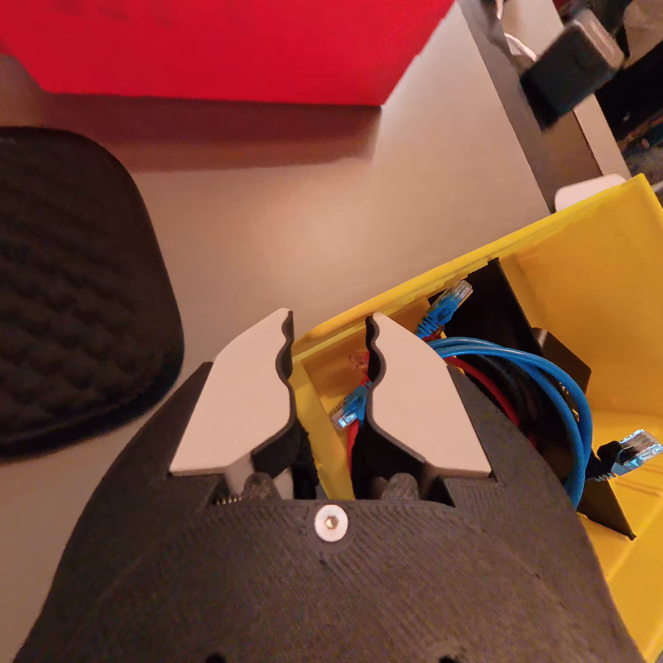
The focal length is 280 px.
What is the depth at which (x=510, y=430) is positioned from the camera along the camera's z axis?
7.2cm

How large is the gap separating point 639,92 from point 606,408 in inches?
75.80

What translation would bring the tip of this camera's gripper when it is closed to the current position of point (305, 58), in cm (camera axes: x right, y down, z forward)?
(-1.9, -19.0, 5.7)

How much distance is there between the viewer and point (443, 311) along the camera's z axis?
0.596ft

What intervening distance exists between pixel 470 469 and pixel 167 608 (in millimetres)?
60

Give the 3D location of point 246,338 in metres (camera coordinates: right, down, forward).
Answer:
(-0.032, 0.003, 0.106)

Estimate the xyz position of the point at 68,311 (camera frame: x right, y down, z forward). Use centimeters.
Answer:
(-14.7, -1.1, 15.6)

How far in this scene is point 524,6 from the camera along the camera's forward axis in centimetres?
37.7

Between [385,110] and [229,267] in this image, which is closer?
[229,267]

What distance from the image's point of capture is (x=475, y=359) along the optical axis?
21.0 cm

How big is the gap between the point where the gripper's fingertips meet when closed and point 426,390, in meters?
0.07

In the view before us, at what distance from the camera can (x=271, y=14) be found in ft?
0.55

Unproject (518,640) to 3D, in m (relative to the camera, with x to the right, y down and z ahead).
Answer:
(0.026, 0.042, 0.038)

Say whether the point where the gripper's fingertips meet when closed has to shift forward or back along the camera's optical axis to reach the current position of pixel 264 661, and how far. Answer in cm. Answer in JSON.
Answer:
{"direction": "back", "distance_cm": 10.8}

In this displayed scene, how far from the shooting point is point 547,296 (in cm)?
26.9

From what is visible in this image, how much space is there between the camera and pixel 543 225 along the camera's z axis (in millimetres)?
161

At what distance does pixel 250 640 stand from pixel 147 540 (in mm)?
26

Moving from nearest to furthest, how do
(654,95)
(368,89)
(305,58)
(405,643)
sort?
(405,643) → (305,58) → (368,89) → (654,95)

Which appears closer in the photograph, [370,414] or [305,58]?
[370,414]

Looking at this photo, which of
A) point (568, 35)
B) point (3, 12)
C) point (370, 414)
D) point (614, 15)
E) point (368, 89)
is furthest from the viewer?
point (614, 15)

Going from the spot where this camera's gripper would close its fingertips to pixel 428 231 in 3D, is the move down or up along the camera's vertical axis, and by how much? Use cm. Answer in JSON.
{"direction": "up", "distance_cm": 8.8}

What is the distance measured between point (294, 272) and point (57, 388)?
6.19 inches

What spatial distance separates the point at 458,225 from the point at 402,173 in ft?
0.25

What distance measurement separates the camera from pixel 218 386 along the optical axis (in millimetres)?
84

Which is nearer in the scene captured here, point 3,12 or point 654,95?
point 3,12

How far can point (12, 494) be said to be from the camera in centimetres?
15.1

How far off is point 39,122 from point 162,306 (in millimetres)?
150
